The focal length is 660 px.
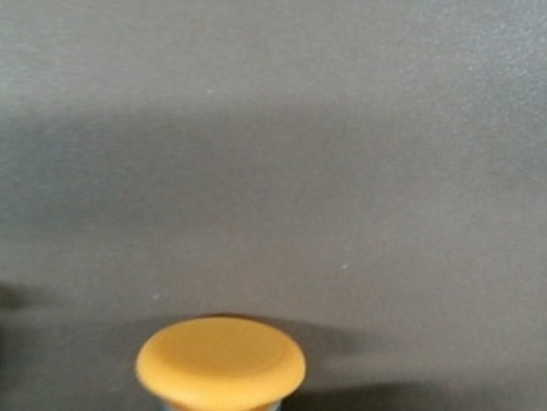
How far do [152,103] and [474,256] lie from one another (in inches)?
3.51

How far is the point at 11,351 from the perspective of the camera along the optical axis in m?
0.182

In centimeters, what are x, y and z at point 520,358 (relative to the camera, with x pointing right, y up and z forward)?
(6.3, -3.9, 16.6)

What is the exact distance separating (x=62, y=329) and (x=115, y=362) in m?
0.016

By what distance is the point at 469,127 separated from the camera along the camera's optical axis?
160 millimetres

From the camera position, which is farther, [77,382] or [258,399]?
[77,382]

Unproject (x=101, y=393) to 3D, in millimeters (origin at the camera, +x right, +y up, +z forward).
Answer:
(-46, -50, 181)

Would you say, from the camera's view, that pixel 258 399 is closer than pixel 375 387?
Yes

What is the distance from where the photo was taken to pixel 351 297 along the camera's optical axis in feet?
0.554

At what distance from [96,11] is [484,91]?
9.7cm

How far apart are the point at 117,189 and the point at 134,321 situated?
3.5 cm

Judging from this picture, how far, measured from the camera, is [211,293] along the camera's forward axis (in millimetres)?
173

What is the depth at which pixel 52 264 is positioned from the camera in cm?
17.7

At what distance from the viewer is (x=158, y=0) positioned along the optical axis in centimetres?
16.4

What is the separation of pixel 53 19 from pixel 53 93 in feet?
0.059

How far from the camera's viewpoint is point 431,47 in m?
0.158

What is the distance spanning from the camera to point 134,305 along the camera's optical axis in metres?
0.176

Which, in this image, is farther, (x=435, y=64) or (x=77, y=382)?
(x=77, y=382)

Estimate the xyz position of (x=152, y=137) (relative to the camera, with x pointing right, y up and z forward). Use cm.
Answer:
(-3.0, 1.7, 16.9)

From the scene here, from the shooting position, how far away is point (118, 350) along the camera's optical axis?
179 mm

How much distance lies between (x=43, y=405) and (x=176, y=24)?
0.107 m
